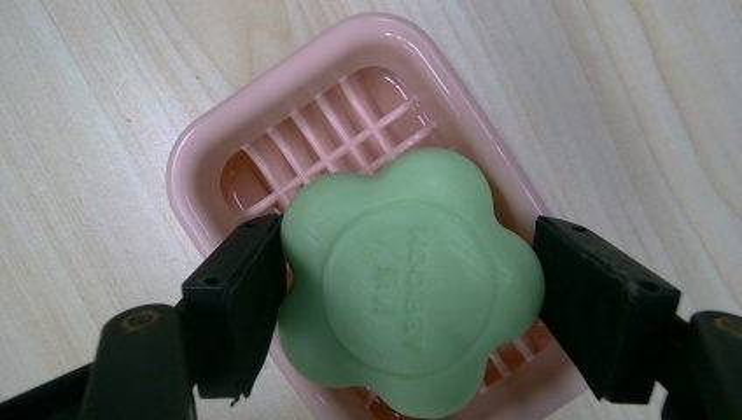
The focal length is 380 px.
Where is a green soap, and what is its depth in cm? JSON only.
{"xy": [419, 289], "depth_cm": 8.4}
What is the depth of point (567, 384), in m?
0.104
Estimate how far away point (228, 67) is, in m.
0.134
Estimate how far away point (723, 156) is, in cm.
13.4
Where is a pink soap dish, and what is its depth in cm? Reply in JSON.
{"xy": [364, 100], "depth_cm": 12.3}
